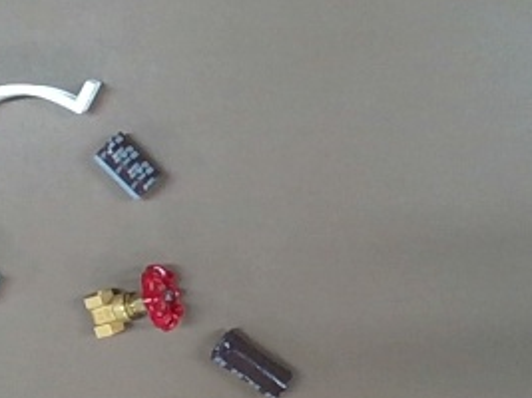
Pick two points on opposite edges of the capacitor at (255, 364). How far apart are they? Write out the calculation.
Real size ≈ 6.8 cm
Edges: (218, 340), (290, 387)
Size in the image = sqrt((290 - 218)^2 + (387 - 340)^2) = 86 px
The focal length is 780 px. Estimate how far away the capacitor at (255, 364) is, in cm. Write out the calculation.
Distance from the camera = focal length * real size / size in the image = 780 * 6.8 / 86 = 61.7 cm
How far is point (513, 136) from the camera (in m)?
0.593
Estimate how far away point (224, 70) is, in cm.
59.5
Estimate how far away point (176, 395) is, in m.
0.639
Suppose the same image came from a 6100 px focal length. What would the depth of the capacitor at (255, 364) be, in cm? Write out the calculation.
Distance from the camera = focal length * real size / size in the image = 6100 * 6.8 / 86 = 482.3 cm
